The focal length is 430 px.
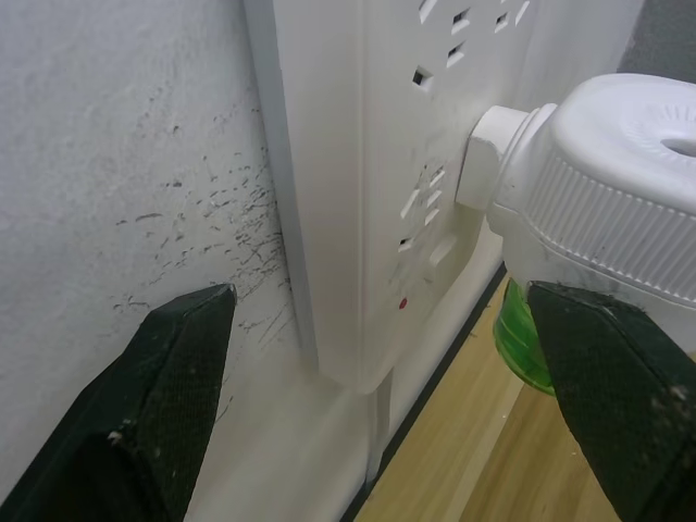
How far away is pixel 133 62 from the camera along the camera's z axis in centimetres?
6.6

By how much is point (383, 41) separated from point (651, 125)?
0.214ft

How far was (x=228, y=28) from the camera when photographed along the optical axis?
0.248 ft

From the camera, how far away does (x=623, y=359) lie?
0.218 ft

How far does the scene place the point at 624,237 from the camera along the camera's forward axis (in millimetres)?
86

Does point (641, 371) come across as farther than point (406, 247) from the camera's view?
No

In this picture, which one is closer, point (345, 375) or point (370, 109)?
point (370, 109)

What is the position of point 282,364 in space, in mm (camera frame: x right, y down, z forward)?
(-22, 34, 139)

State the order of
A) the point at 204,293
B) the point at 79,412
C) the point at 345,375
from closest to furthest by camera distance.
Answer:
the point at 79,412
the point at 204,293
the point at 345,375

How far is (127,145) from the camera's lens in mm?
72

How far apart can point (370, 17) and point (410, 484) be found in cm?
30.1

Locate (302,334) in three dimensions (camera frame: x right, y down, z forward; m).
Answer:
(-0.015, 0.024, 0.139)

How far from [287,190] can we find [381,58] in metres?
0.039

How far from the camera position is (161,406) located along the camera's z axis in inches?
2.49

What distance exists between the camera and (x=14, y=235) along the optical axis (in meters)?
0.065

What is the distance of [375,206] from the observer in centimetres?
9.5

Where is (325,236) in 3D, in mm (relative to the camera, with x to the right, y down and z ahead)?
(-6, -5, 105)

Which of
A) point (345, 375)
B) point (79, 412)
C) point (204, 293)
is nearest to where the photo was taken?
point (79, 412)

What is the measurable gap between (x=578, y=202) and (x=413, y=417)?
0.882ft

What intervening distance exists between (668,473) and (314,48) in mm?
87

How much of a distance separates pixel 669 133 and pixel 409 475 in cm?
27.4

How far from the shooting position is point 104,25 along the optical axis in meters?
0.061

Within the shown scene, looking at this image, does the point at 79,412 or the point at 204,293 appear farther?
the point at 204,293
